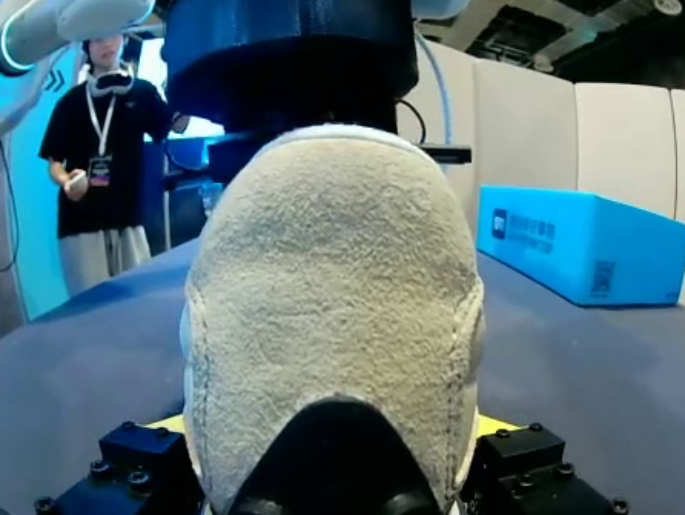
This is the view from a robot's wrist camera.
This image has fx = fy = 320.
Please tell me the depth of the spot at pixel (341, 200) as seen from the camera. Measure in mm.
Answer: 70
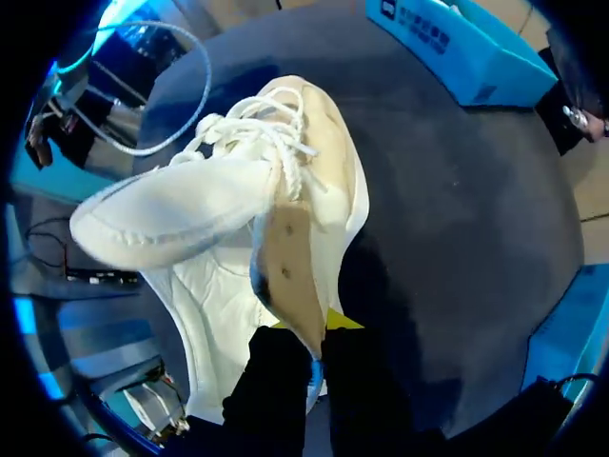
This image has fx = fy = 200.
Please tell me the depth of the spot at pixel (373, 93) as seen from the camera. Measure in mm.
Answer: 231
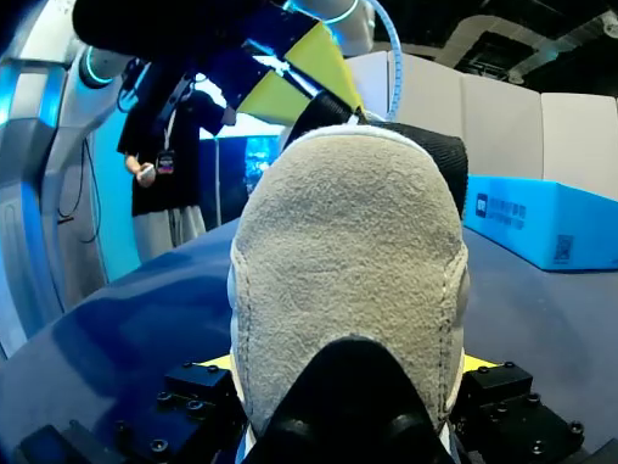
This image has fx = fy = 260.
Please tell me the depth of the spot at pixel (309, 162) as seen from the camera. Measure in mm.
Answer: 71
